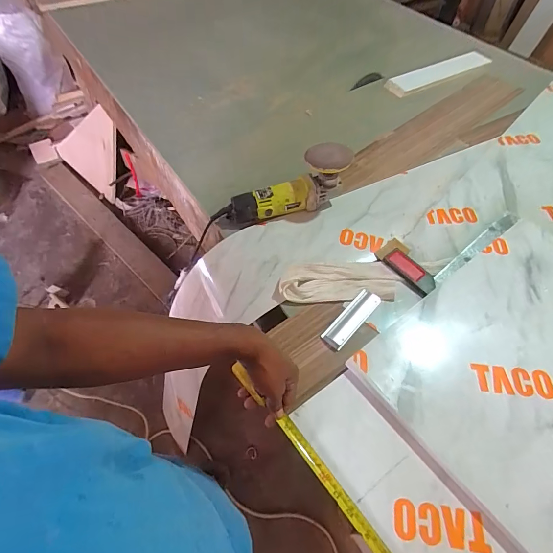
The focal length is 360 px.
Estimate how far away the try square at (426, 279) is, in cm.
72.7
